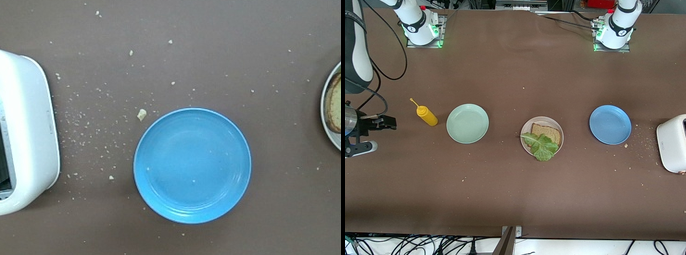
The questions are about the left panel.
**how wide would u say the blue plate @ x=194, y=164 is
No need to be exact.**
199 millimetres

**what depth is the white toaster @ x=24, y=124 at
No need to be exact.**
461 millimetres

**camera to the blue plate @ x=194, y=164 distance pls
No need to be exact.**
621 millimetres

